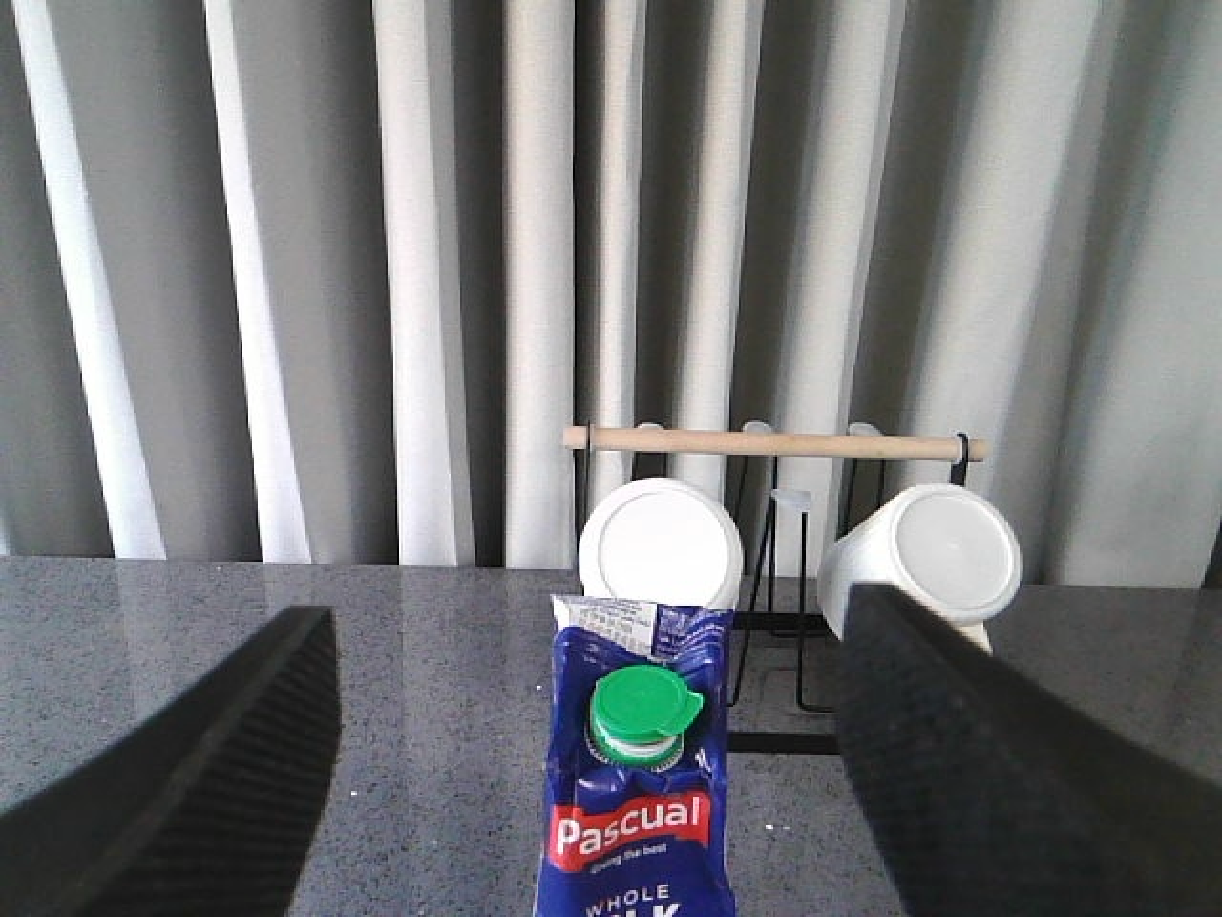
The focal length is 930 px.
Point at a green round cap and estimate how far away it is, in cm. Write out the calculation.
Pixel: (642, 705)
Opposite edges: (606, 754), (669, 669)
Apparent span = √((669 − 606)² + (754 − 669)²) = 106 px
Actual span ≈ 3.2 cm
Distance = focal length × actual span / apparent span = 930 × 3.2 / 106 = 28.1 cm
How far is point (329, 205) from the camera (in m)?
0.638
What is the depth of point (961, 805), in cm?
8.5
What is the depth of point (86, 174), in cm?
60.9
